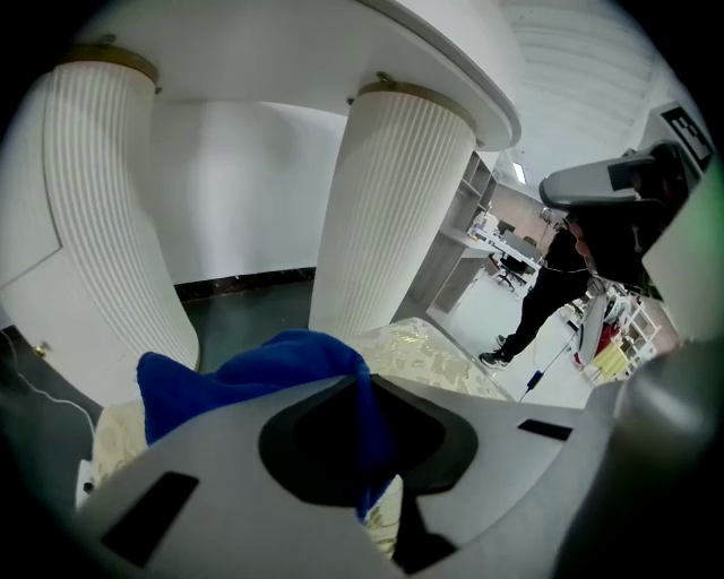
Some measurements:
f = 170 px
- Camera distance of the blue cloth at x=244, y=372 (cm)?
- Approx. 9.9 cm
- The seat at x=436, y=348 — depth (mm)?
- Approx. 158 mm
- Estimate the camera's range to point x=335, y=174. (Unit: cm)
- Approx. 32.3 cm
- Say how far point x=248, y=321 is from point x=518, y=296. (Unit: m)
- Approx. 4.195 m
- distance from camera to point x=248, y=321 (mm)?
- Approx. 595 mm
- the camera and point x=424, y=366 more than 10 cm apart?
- Yes
